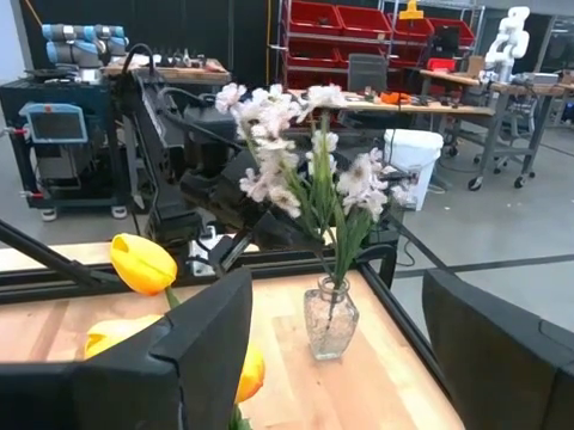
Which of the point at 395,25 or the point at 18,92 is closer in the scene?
the point at 18,92

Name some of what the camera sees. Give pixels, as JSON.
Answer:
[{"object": "clear vase", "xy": [330, 317]}]

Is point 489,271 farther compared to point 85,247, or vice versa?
point 489,271

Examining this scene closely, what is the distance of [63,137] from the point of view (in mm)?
2376

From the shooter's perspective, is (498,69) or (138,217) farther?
(498,69)

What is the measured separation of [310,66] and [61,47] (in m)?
2.239

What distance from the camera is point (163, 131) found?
56.1 centimetres

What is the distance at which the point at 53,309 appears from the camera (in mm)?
647

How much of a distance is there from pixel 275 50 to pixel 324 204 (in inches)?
166.57

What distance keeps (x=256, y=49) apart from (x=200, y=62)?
188.8cm

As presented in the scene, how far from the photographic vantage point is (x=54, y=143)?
97.59 inches

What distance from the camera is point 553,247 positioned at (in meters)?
2.692

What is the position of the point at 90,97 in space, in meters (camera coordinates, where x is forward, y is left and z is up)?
(2.379, 1.191, 0.713)

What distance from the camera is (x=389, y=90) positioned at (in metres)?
4.093

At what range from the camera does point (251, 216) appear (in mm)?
456

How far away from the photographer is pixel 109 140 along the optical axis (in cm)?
258.1

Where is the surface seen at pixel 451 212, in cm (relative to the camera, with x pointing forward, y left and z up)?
(315.4, -137.1, 2.4)

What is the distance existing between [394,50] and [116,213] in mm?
3299
